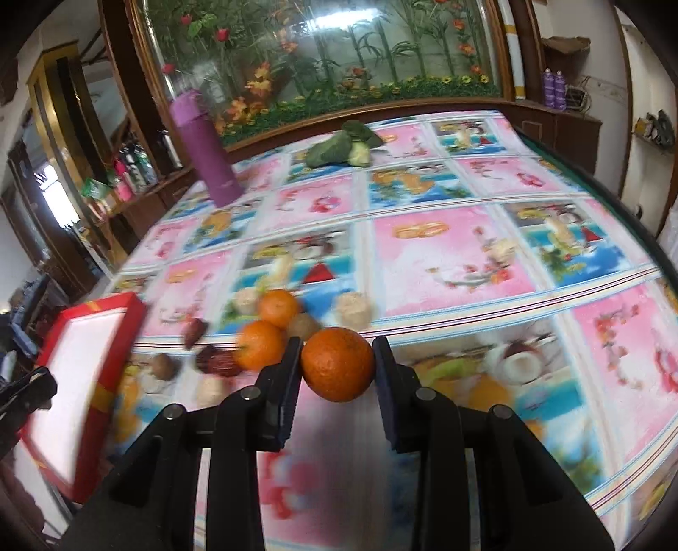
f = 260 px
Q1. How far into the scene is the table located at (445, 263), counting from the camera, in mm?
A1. 200 mm, roughly.

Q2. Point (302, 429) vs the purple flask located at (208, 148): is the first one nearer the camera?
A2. yes

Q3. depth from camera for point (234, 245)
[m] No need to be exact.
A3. 0.31 m.

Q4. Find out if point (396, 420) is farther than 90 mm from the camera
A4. no

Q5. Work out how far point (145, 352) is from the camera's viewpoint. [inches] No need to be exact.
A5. Its depth is about 8 in.

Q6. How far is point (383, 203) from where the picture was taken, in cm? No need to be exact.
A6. Depth: 29 cm.

